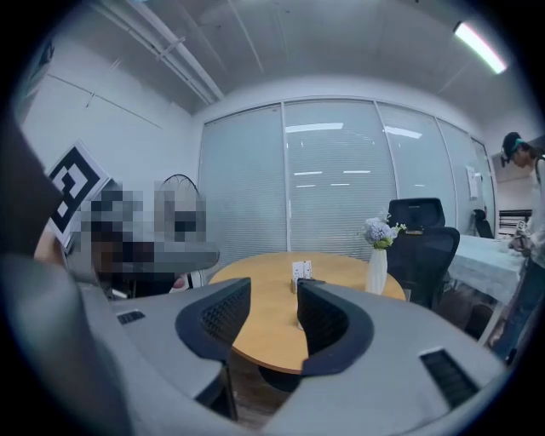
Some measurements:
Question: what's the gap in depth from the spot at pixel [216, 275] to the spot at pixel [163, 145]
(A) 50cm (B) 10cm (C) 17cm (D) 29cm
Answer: A

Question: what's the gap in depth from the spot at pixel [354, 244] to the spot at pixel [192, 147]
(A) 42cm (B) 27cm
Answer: A

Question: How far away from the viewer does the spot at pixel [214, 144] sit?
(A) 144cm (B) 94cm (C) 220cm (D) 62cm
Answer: A

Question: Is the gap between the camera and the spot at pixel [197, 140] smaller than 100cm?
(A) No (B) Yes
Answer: A

